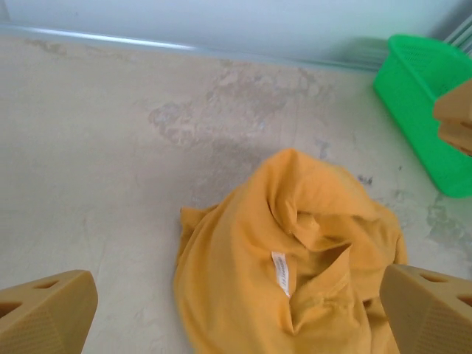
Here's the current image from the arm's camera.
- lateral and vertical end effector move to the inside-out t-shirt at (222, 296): left 0.012 m / down 0.147 m
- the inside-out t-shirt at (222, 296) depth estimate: 0.267 m
